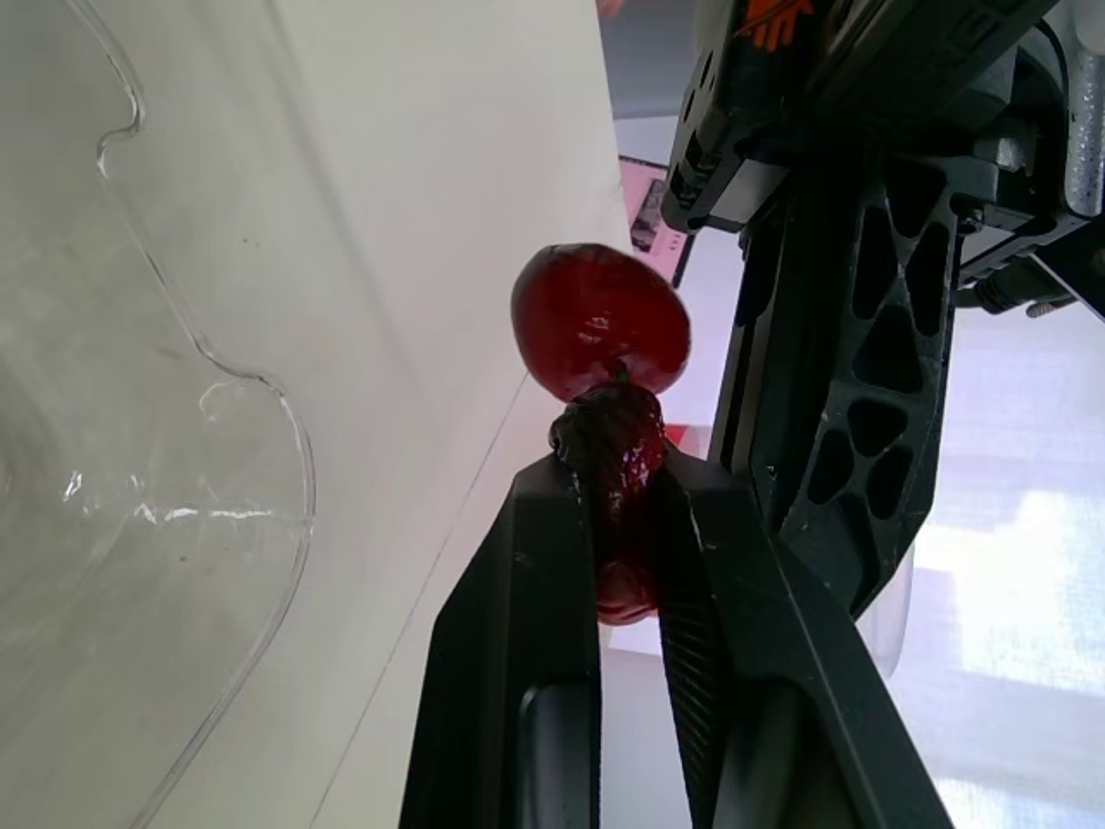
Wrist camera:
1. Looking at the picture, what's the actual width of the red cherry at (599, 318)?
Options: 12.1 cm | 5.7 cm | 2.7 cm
2.7 cm
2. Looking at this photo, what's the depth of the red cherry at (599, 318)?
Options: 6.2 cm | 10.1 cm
10.1 cm
